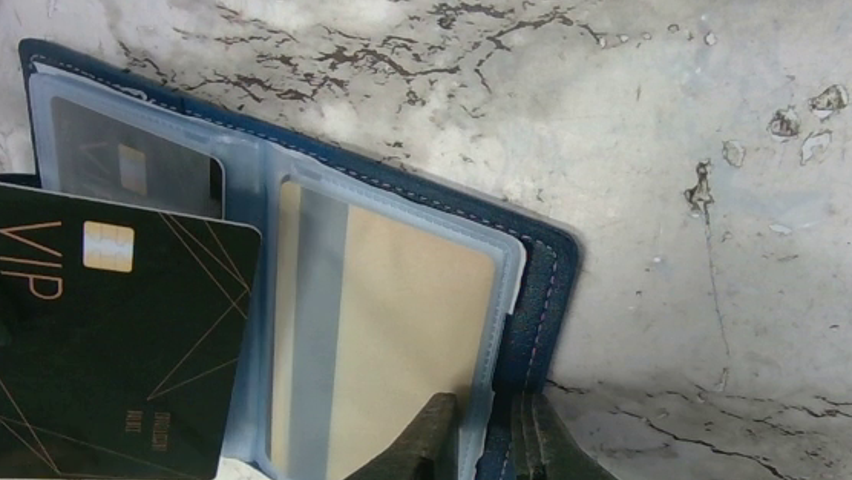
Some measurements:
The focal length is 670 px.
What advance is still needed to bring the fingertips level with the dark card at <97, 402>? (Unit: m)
0.005 metres.

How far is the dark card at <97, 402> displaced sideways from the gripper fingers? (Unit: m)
0.093 metres left.

